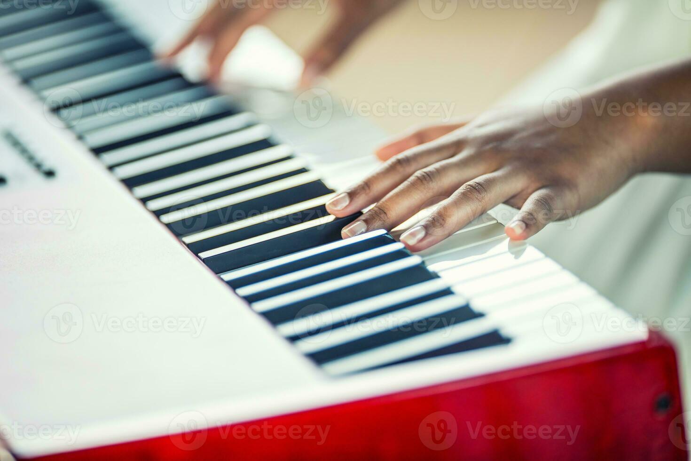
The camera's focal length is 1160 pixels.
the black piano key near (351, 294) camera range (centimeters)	58.7
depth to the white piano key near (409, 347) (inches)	21.4
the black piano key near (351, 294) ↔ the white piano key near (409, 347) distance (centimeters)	5.6
